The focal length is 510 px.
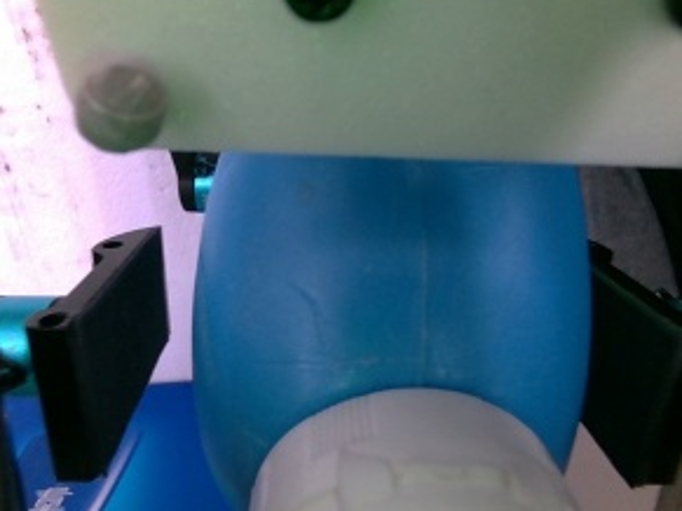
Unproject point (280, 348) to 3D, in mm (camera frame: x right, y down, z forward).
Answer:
(-8, 12, 65)

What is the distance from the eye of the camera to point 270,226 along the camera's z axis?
0.069 m

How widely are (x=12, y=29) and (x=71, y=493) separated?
0.795ft

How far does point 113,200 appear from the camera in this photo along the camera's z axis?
0.288m

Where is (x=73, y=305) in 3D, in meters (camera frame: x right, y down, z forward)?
(-0.042, 0.008, 0.077)

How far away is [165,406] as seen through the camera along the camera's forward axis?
0.311 meters

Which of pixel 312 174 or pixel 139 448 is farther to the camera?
pixel 139 448

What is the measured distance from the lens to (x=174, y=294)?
1.023 feet

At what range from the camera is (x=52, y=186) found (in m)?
0.282

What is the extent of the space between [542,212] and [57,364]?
0.240 ft

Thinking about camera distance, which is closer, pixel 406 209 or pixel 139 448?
pixel 406 209

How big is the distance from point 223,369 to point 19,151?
27.5 centimetres

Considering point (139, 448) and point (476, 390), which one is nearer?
point (476, 390)

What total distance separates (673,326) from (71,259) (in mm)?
307

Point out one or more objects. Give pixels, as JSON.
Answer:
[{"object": "white ribbed cap", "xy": [408, 465]}]

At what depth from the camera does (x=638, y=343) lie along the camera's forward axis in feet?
0.281

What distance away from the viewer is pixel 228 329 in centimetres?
6.8

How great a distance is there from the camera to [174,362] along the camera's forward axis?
12.98 inches
